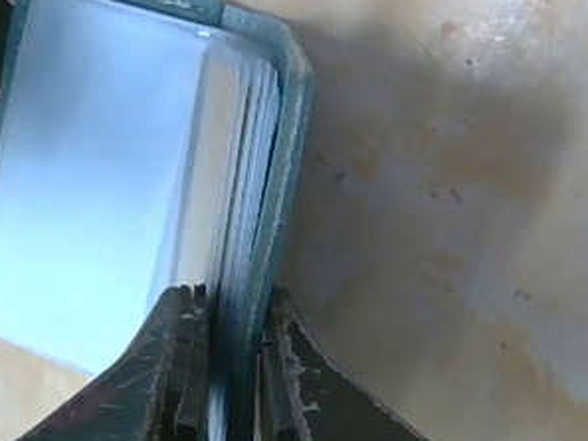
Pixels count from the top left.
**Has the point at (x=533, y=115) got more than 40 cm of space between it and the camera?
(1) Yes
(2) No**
2

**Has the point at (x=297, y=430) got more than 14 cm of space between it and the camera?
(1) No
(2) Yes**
1

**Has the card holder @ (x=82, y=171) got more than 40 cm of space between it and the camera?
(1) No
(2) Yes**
1

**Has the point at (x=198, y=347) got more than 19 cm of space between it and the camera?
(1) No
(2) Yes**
1

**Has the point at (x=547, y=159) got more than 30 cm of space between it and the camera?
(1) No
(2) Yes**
1

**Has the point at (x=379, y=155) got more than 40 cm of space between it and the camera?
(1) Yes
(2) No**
2

